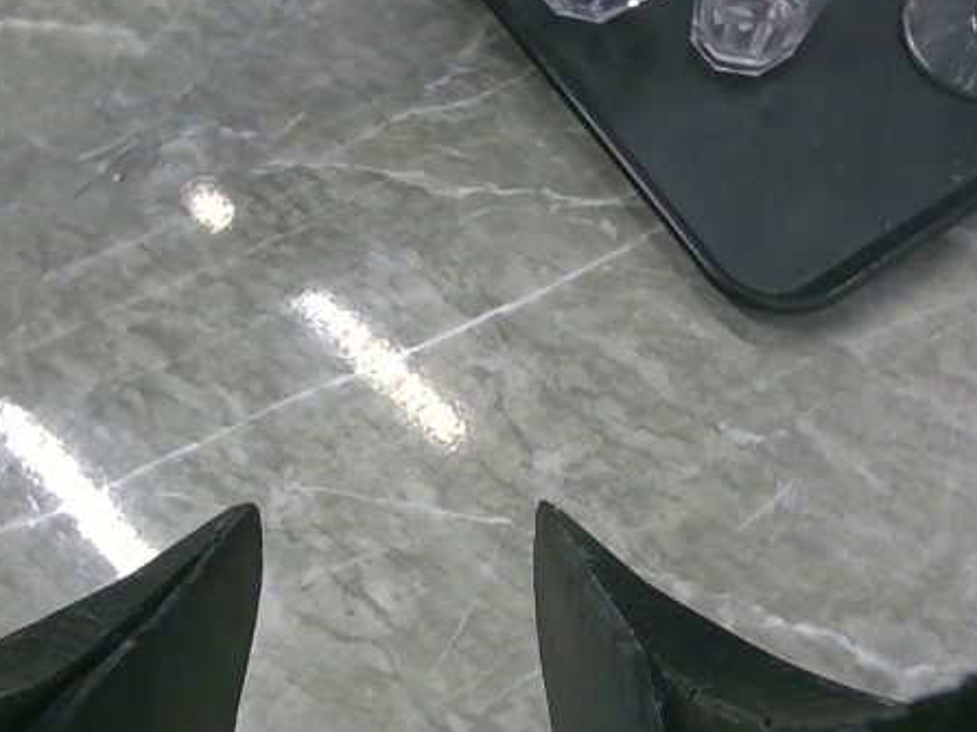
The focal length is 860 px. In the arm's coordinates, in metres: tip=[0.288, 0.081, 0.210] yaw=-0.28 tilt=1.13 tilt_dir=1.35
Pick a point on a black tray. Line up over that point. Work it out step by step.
Black tray: at (796, 180)
Where the gripper would land: (473, 594)
Offset right in the image ~ 0.140 m
Offset up in the image ~ 0.173 m
Image right, in the arm's axes = (cos(yaw), sin(yaw)) = (cos(-0.28), sin(-0.28)) = (0.961, -0.276)
Image up, in the arm's axes = (-sin(yaw), cos(yaw)) = (0.276, 0.961)
Move = offset right * image right + offset up * image up = 0.140 * (0.961, -0.276) + 0.173 * (0.276, 0.961) = (0.182, 0.128) m
Goal = tip + move = (0.288, 0.081) + (0.182, 0.128) = (0.470, 0.209) m
Length of the move = sqrt(0.182**2 + 0.128**2) = 0.223 m
Lined up already (within 0.02 m)? 0.223 >= 0.02, so no
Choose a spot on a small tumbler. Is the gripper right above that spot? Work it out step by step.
Small tumbler: at (748, 12)
Where the gripper would land: (473, 594)
Offset right in the image ~ 0.118 m
Offset up in the image ~ 0.234 m
Image right, in the arm's axes = (cos(yaw), sin(yaw)) = (cos(-0.28), sin(-0.28)) = (0.961, -0.276)
Image up, in the arm's axes = (-sin(yaw), cos(yaw)) = (0.276, 0.961)
Move = offset right * image right + offset up * image up = 0.118 * (0.961, -0.276) + 0.234 * (0.276, 0.961) = (0.178, 0.192) m
Goal = tip + move = (0.288, 0.081) + (0.178, 0.192) = (0.466, 0.273) m
Length of the move = sqrt(0.178**2 + 0.192**2) = 0.262 m
Lined up (within 0.02 m)? 0.262 >= 0.02, so no
